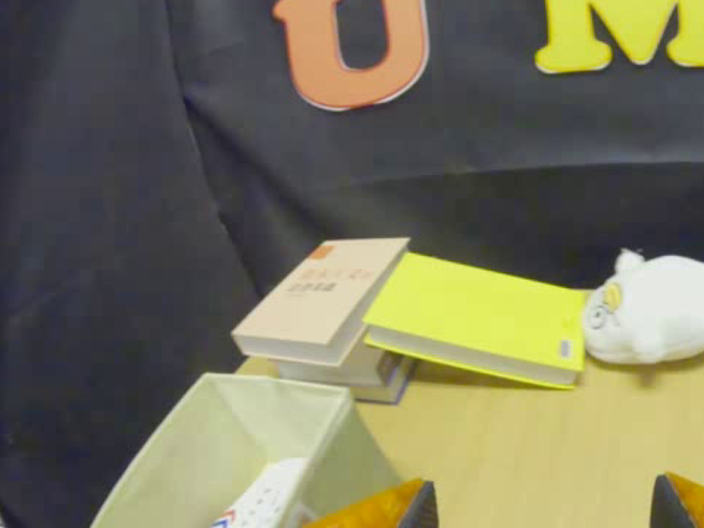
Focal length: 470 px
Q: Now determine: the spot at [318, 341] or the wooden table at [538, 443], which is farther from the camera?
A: The spot at [318, 341] is the farther one.
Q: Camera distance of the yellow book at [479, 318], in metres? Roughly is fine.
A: Its depth is about 0.54 metres.
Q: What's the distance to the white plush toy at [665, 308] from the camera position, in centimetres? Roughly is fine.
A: The white plush toy at [665, 308] sits about 42 centimetres away.
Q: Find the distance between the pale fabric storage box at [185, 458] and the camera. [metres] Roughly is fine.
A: It's 0.44 metres away.
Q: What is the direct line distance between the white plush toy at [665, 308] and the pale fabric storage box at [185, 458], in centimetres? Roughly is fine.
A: roughly 55 centimetres
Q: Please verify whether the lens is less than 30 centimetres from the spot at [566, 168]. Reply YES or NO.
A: NO
